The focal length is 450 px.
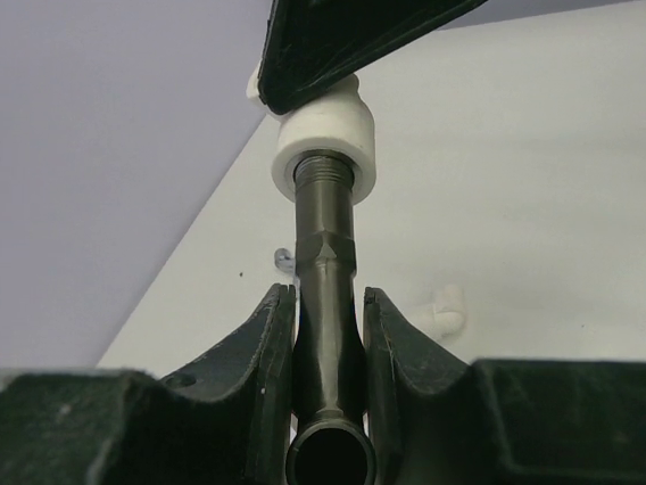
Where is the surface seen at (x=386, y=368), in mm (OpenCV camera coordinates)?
(12, 24, 85)

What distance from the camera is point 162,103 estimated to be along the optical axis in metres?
0.71

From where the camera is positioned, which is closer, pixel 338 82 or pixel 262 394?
pixel 262 394

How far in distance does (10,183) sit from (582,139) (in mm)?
690

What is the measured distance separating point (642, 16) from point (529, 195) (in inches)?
12.06

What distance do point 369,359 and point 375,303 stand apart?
0.01 meters

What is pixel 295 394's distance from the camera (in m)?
0.11

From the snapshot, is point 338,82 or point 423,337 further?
point 338,82

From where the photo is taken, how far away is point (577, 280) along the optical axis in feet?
1.33

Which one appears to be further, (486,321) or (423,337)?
(486,321)

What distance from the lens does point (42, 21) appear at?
1.863 ft

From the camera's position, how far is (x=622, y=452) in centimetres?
3.0

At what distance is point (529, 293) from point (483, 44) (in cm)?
43.2

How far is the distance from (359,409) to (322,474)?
0.02m

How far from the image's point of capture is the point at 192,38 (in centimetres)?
72.8

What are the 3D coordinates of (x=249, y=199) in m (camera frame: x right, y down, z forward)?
(-0.118, -0.069, 0.727)

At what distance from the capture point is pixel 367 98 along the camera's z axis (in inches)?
28.74

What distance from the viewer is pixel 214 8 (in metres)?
0.75

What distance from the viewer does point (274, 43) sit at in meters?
0.14

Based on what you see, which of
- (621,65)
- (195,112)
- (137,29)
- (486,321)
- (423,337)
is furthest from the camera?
(195,112)

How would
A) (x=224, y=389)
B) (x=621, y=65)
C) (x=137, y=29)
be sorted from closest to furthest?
(x=224, y=389), (x=621, y=65), (x=137, y=29)

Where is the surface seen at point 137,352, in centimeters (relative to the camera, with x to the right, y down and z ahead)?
(-26.7, 15.8, 65.0)

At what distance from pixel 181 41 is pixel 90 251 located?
355 mm
